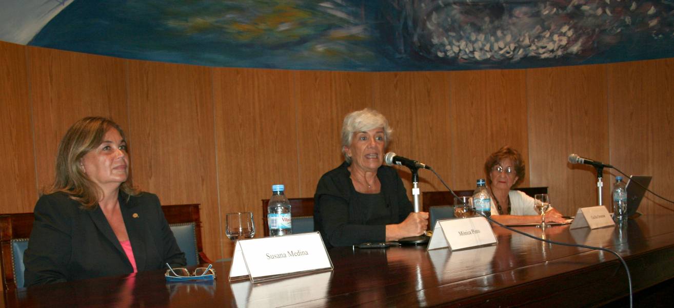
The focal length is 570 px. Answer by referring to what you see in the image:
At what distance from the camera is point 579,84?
6.09 meters

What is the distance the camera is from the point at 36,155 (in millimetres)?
4316

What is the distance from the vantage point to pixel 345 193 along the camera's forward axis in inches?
105

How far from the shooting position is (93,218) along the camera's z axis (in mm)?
2135

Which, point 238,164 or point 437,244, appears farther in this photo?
point 238,164

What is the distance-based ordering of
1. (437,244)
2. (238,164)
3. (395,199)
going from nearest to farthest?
(437,244)
(395,199)
(238,164)

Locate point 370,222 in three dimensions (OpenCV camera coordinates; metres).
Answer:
(0.16, 0.33, 2.73)

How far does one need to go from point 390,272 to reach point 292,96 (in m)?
4.32

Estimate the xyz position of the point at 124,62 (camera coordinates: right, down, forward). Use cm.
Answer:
(-185, -80, 495)

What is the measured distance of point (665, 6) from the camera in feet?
19.7

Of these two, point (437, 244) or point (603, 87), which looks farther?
point (603, 87)

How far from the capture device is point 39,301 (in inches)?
52.7

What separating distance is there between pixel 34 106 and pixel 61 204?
8.65 feet

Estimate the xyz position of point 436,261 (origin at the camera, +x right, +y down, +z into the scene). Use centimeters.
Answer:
(30, 33, 174)

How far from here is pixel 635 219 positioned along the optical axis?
3.27 metres

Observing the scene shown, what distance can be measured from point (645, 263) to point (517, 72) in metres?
4.62

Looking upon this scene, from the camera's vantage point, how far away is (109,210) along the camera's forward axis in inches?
90.2

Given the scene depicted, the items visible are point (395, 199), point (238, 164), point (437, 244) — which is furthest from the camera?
point (238, 164)

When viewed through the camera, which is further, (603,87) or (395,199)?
(603,87)

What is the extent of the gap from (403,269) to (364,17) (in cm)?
489

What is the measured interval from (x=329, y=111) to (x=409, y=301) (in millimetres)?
4779

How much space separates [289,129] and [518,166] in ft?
8.40

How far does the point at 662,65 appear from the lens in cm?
586
